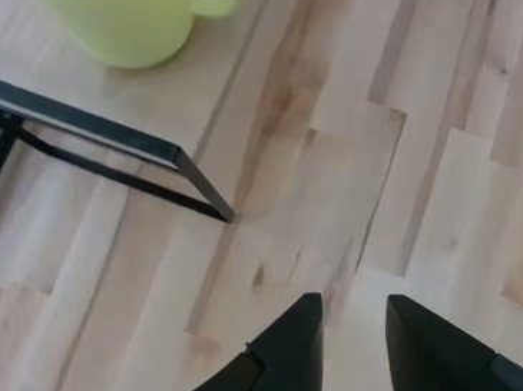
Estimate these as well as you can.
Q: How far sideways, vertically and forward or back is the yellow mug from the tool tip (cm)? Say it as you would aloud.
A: eleven centimetres left, eight centimetres up, seventeen centimetres forward
